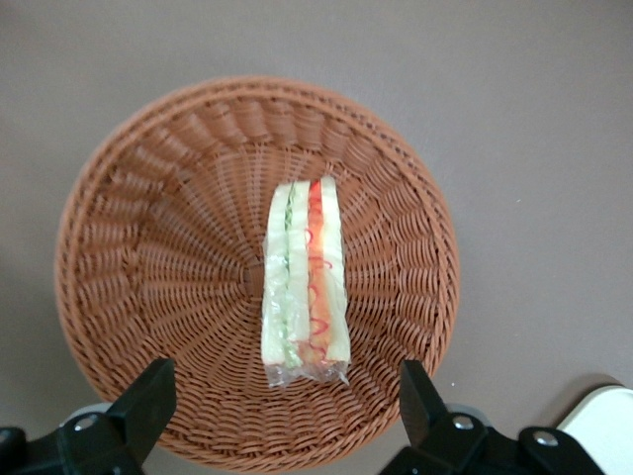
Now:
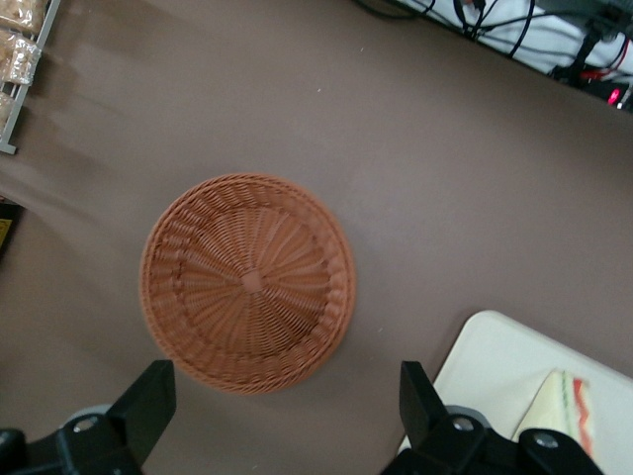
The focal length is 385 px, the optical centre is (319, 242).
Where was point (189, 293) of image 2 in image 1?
[150, 278]
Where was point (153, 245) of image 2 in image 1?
[92, 187]
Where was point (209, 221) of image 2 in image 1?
[204, 158]
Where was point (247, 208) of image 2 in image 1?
[278, 149]
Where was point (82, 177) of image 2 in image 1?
out of view
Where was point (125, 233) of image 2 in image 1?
[43, 148]
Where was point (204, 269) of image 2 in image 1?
[182, 242]
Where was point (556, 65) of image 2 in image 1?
out of view
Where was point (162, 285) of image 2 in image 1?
[103, 259]
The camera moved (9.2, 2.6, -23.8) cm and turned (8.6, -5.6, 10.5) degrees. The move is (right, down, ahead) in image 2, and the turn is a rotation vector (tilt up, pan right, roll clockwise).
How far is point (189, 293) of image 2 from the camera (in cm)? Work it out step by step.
Same point in image 1: (150, 278)
Lens distortion: small
Without the rotation = (150, 278) rotated by (-8.6, 5.6, -10.5) degrees = (203, 362)
Parallax in y = 362 − 293 = 69 px
Pixels from centre = 362 − 242 = 120 px
Depth = (focal length × move down − pixels from centre × move ahead) ÷ parallax = (385 × 2.6 − 120 × (-23.8)) ÷ 69 = (1001 − (-2856)) ÷ 69 = 3857 ÷ 69 = 55.9 cm
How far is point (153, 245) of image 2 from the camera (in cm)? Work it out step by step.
Same point in image 1: (92, 187)
Lens distortion: small
Without the rotation = (92, 187) rotated by (-8.6, 5.6, -10.5) degrees = (140, 283)
Parallax in y = 283 − 245 = 38 px
Pixels from centre = 283 − 242 = 41 px
Depth = (focal length × move down − pixels from centre × move ahead) ÷ parallax = (385 × 2.6 − 41 × (-23.8)) ÷ 38 = (1001 − (-975.8)) ÷ 38 = 1976.8 ÷ 38 = 52.0 cm
